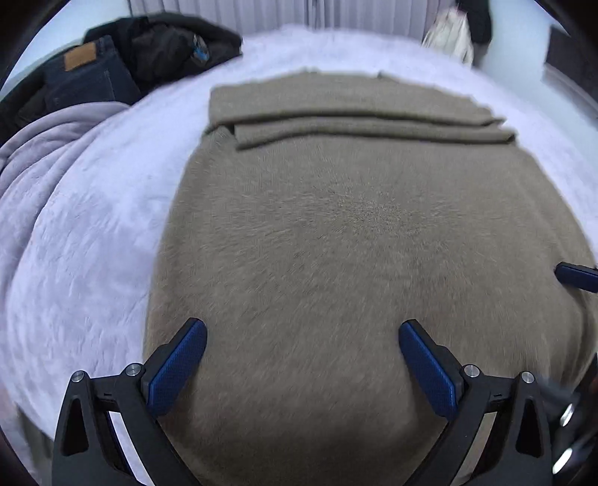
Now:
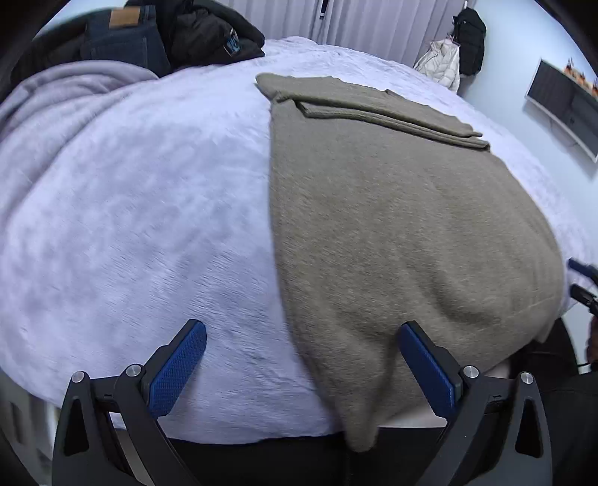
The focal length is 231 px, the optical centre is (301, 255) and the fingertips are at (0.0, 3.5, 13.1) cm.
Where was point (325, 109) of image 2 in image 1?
[267, 130]
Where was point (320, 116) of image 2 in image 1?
[256, 143]
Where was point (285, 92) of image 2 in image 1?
[215, 118]
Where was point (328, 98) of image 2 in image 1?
[273, 111]
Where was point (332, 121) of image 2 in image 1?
[274, 146]
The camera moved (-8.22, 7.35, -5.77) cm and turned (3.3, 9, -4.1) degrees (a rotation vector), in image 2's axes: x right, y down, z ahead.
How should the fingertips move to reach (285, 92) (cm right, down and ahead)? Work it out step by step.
Match in image 1: (215, 118)
Lens distortion: too large to triangulate
Estimated depth: about 24.3 cm
Right of the camera: about -2.0 cm
Down from the camera: about -20.9 cm
Offset = (right, down, depth) - fingertips = (-2.0, -20.9, 24.3) - (0.0, 3.5, 13.1) = (-2.0, -24.4, 11.2) cm
Between the fingers? no
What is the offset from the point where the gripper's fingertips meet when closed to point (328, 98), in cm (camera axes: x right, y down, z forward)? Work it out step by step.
Match in image 1: (273, 111)
Lens distortion: too large to triangulate
Estimated depth: about 25.0 cm
Right of the camera: about 3.5 cm
Down from the camera: about -20.4 cm
Offset = (right, down, depth) - fingertips = (3.5, -20.4, 25.0) - (0.0, 3.5, 13.1) = (3.5, -23.9, 11.9) cm
Between the fingers? no
